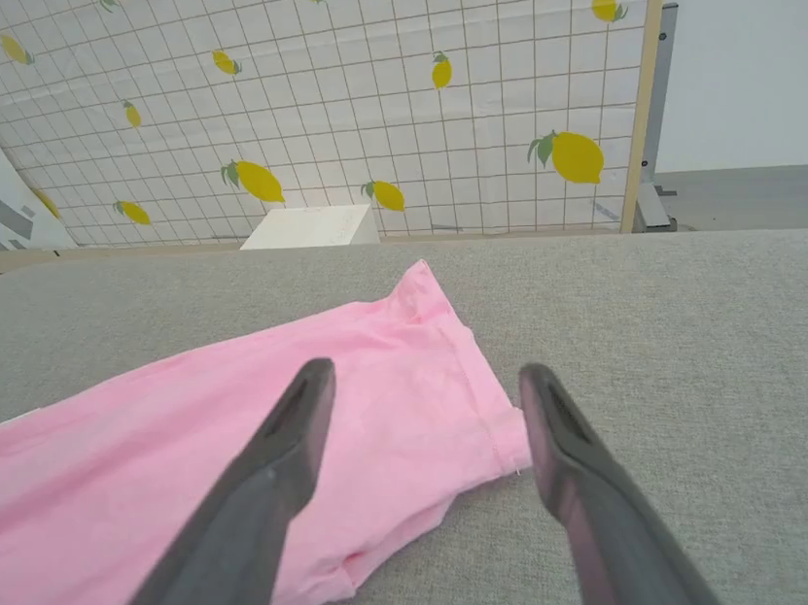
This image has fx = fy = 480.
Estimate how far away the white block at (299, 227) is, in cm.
94.4
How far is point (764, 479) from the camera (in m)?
0.190
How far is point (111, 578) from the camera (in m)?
0.197
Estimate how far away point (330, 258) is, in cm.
38.8
